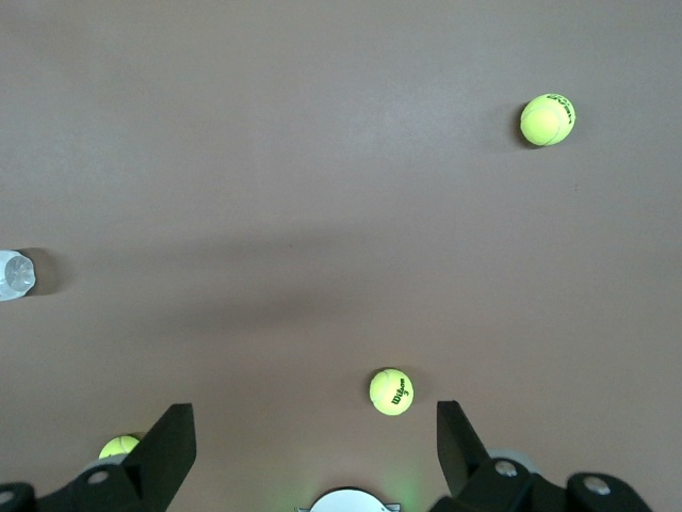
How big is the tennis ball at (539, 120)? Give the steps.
Real size: about 6.6 cm
Edge pixels: (521, 120), (574, 120)
Size in pixels = 574 - 521 = 53 px
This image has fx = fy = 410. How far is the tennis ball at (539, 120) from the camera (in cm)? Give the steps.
Distance = focal length * real size / size in pixels = 410 * 6.6 / 53 = 51.1 cm
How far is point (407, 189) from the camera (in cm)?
61.4
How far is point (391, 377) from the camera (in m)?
0.64
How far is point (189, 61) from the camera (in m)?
0.58
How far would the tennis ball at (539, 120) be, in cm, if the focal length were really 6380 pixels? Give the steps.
Distance = focal length * real size / size in pixels = 6380 * 6.6 / 53 = 794.5 cm
